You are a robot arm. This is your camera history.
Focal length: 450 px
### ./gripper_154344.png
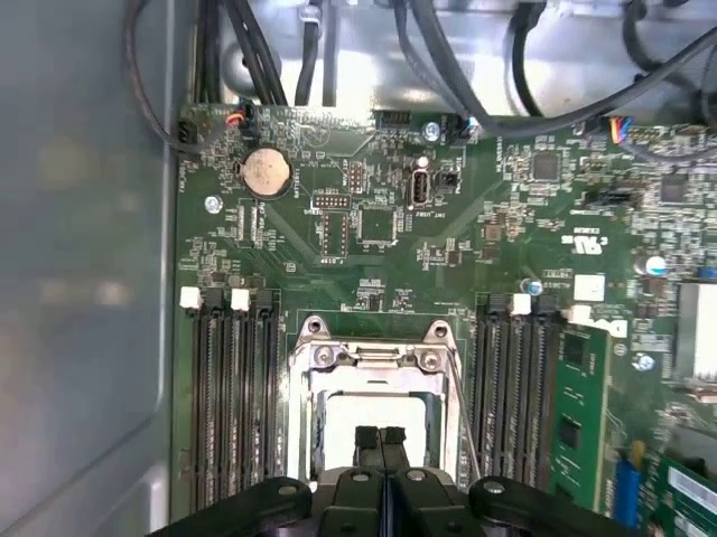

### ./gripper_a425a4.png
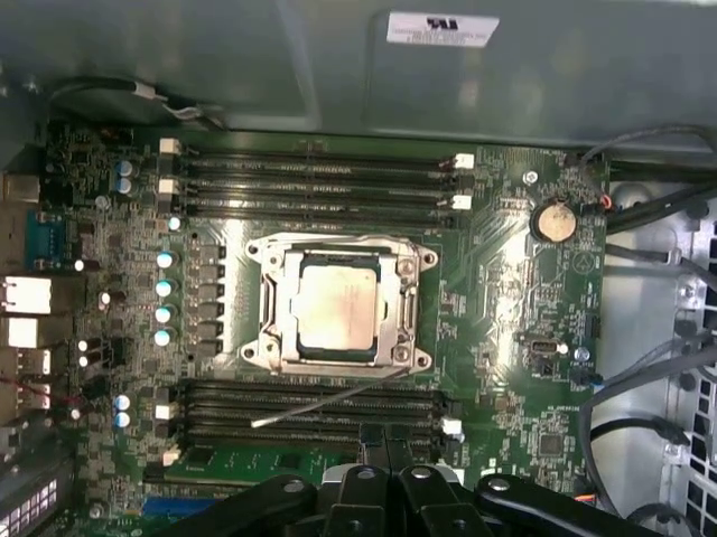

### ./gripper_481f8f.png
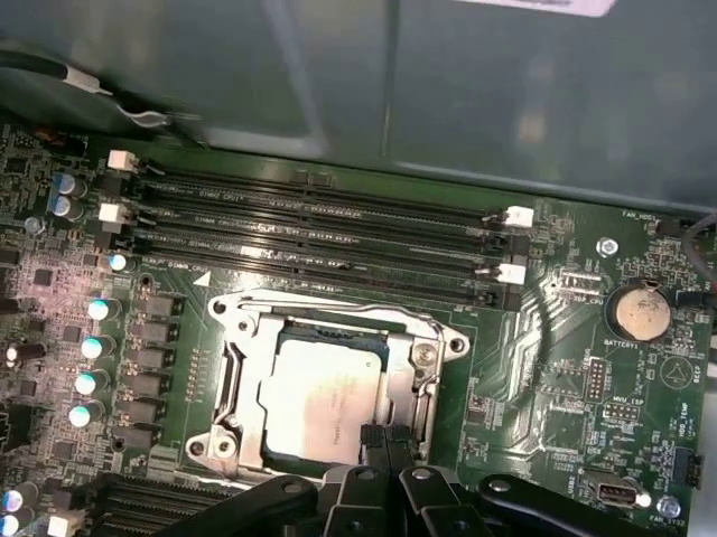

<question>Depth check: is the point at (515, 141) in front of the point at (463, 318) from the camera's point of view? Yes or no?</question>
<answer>yes</answer>
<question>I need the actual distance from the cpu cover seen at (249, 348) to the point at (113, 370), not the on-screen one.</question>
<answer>5.7 centimetres</answer>
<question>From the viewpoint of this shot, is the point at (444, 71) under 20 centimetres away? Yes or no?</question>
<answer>yes</answer>
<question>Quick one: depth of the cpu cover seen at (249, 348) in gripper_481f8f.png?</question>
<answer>17.2 centimetres</answer>
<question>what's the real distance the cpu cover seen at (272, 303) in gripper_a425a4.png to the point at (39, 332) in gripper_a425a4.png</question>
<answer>11.3 centimetres</answer>
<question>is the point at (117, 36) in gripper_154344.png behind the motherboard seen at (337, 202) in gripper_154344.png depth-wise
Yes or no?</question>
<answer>no</answer>
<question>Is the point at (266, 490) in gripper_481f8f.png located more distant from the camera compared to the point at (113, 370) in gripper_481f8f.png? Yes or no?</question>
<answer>no</answer>
